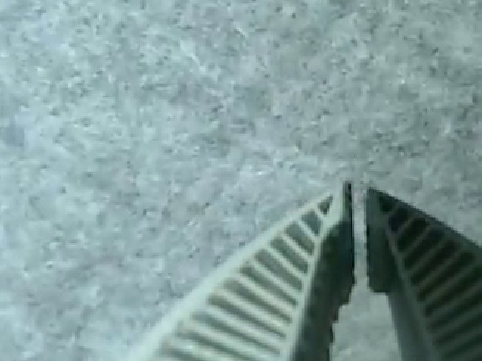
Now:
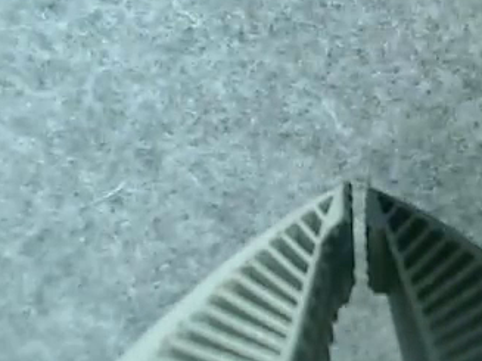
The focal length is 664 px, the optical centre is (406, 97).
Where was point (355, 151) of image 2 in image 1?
[226, 91]
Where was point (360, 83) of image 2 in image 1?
[215, 17]
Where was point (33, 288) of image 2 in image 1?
out of view
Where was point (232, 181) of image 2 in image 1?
[98, 146]
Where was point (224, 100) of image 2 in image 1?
[69, 61]
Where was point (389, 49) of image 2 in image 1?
out of view
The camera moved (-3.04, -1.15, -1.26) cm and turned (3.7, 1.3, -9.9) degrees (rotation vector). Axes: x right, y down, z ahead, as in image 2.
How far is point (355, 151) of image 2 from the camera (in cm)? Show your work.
Same point in image 1: (226, 91)
Lens distortion: small
With the camera's turn undone = (226, 91) rotated by (-3.7, -1.3, 9.9) degrees = (210, 101)
Shift in x = 210 − 355 = -145 px
Pixels from centre = 210 − 406 = -196 px
Depth = (focal length × move right − pixels from centre × move ahead) / shift = (664 × (-3.04) − (-196) × (-1.26)) / (-145) = (-2018.56 − 246.96) / (-145) = -2265.52 / (-145) = 15.6 cm
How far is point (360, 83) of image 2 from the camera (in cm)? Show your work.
Same point in image 1: (215, 17)
Lens distortion: small
With the camera's turn undone = (215, 17) rotated by (-3.7, -1.3, 9.9) degrees = (213, 27)
Shift in x = 213 − 360 = -147 px
Pixels from centre = 213 − 406 = -193 px
Depth = (focal length × move right − pixels from centre × move ahead) / shift = (664 × (-3.04) − (-193) × (-1.26)) / (-147) = (-2018.56 − 243.18) / (-147) = -2261.74 / (-147) = 15.4 cm
